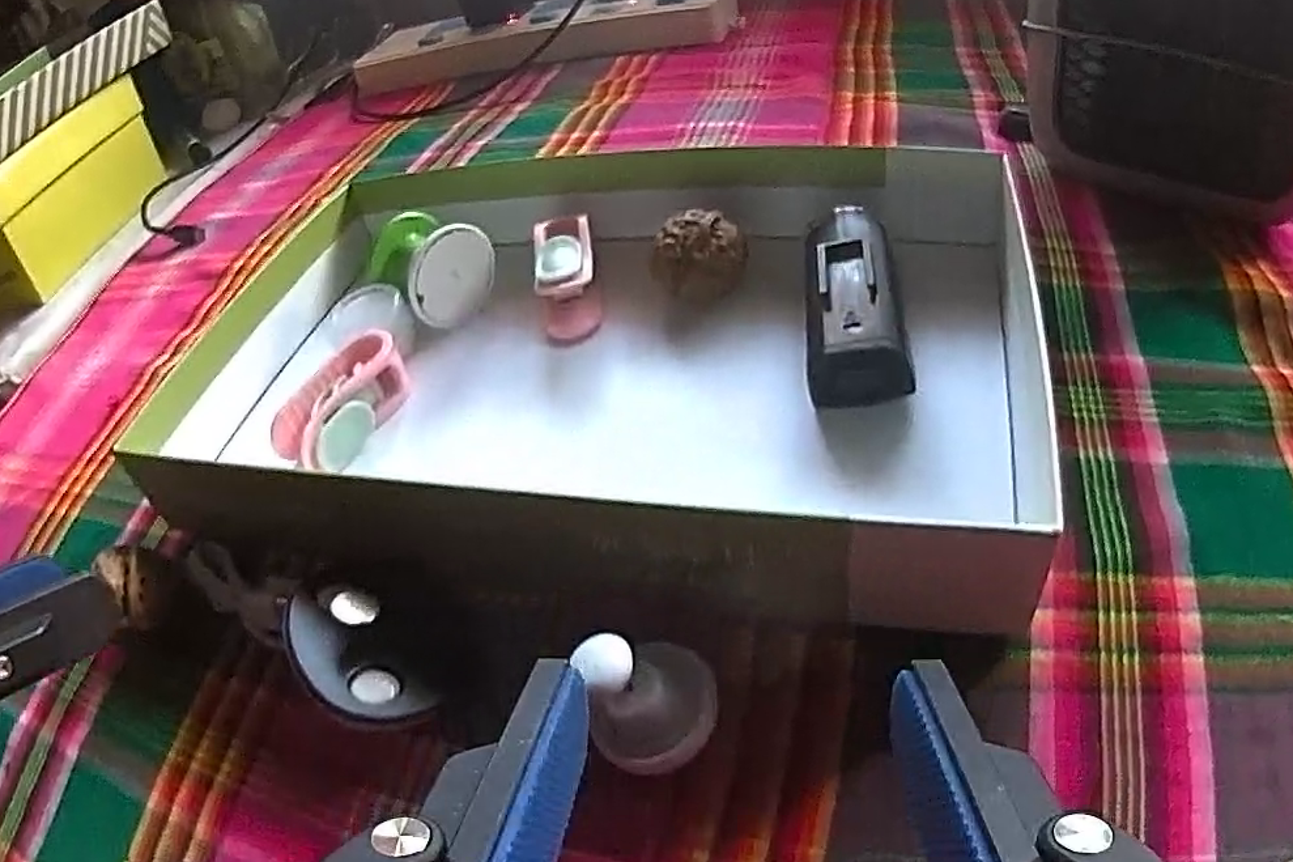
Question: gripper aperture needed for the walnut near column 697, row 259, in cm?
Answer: Side to side, the width of the walnut near column 697, row 259 is about 2.7 centimeters.

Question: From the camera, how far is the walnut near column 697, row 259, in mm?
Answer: From the lens, the walnut near column 697, row 259 is about 227 millimeters away.

